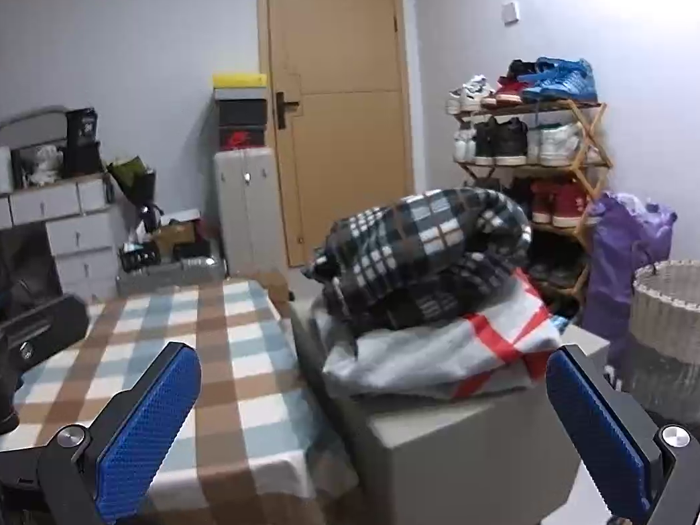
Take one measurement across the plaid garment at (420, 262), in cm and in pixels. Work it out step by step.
True size ≈ 13.9 cm
Edges: (401, 200), (439, 320)
Size in the image = √((439 - 401)² + (320 - 200)²) = 126 px
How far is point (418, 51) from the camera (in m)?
2.461
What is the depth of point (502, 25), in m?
1.707
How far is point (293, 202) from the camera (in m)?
2.342
